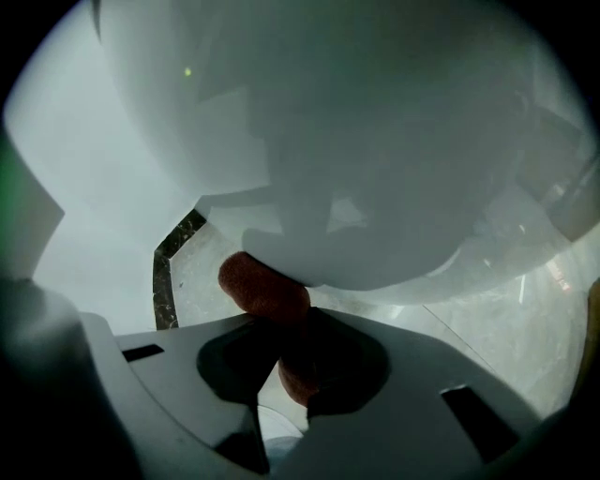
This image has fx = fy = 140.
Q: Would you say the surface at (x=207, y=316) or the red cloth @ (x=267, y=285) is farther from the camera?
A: My answer is the surface at (x=207, y=316).
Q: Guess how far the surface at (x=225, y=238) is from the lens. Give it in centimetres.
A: Roughly 52.0 cm from the viewpoint.
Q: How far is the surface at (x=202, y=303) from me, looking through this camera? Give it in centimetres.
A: 39.8 cm from the camera.
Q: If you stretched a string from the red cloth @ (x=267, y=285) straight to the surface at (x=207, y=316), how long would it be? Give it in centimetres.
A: 45.0 cm
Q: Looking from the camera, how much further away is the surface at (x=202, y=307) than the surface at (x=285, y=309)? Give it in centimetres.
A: Estimated 30.5 cm.
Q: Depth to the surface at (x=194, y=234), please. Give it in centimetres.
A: About 60.9 cm.
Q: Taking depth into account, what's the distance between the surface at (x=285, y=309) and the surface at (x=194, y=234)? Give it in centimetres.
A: 74.2 cm or so.
